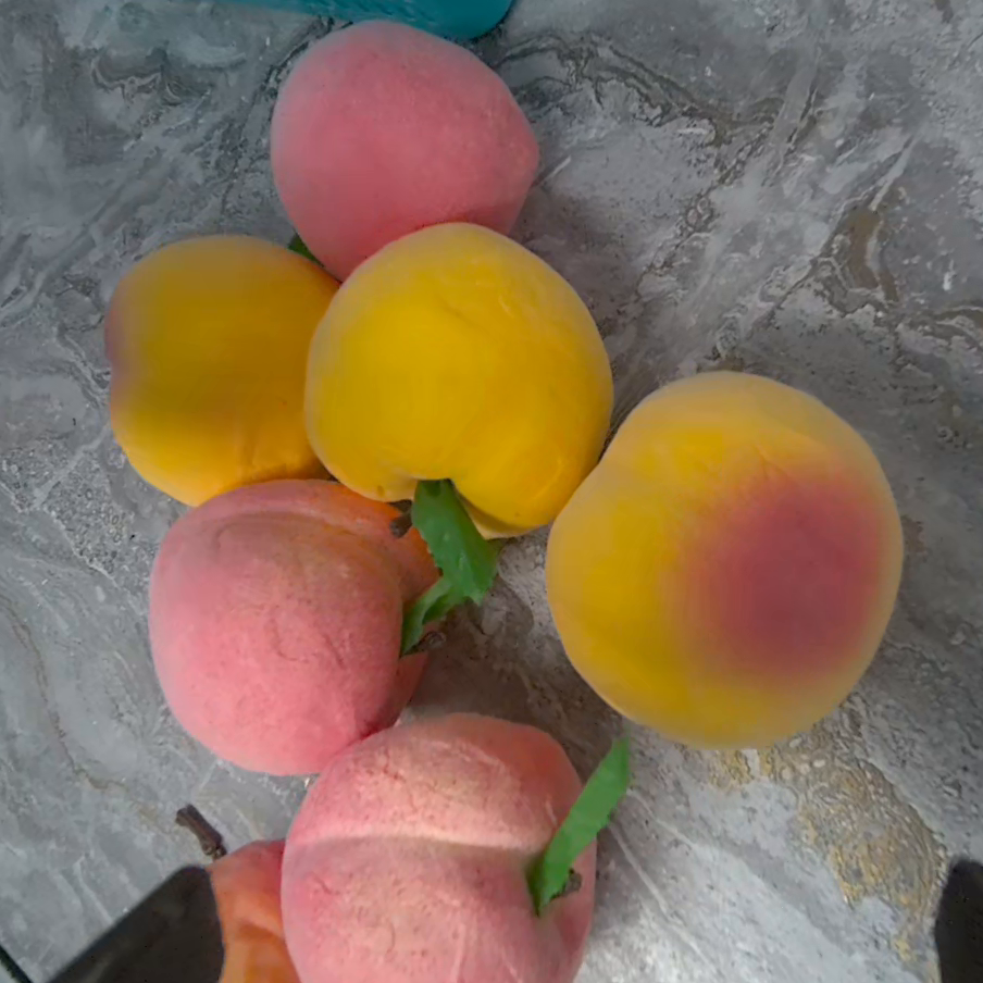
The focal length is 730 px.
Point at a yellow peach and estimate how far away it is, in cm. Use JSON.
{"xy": [722, 549], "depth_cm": 13.8}
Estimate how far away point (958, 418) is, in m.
0.195
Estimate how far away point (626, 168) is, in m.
0.244
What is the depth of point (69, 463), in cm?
32.0
